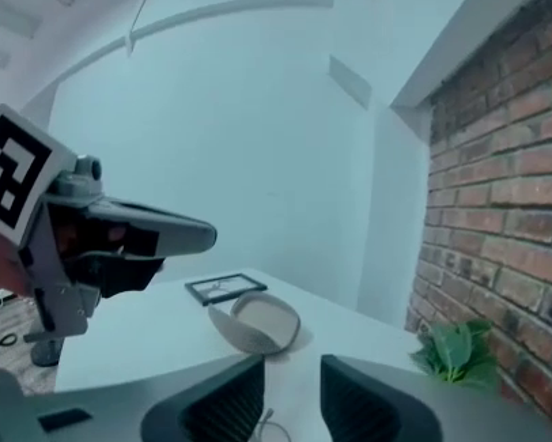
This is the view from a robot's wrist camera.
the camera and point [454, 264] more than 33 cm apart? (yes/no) yes
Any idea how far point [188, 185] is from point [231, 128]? The segment joining point [188, 185] and point [231, 128] has a length of 33.7 cm.
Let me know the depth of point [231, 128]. In camera coordinates, point [231, 128] has a depth of 92.1 cm.
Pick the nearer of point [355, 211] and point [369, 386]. Measured from the camera, the closer of point [355, 211] and point [369, 386] is point [369, 386].
